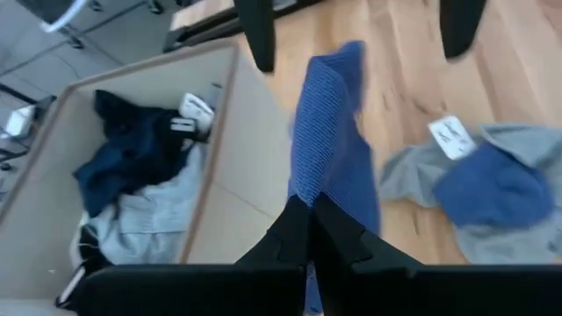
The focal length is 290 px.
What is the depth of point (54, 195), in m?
0.378
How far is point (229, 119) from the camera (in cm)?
24.7
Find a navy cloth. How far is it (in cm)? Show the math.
Pixel: (493, 192)
Opposite edges: (457, 225), (530, 168)
Apparent size = sqrt((530 - 457)**2 + (225 - 168)**2) = 93 px
Real size ~ 8.7 cm
Depth = focal length * real size / apparent size = 290 * 8.7 / 93 = 27.1 cm
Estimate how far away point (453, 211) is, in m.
0.301
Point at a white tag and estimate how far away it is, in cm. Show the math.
Pixel: (455, 141)
Opposite edges: (440, 119), (464, 155)
Apparent size = sqrt((464 - 440)**2 + (155 - 119)**2) = 43 px
Real size ~ 5.0 cm
Depth = focal length * real size / apparent size = 290 * 5.0 / 43 = 33.7 cm
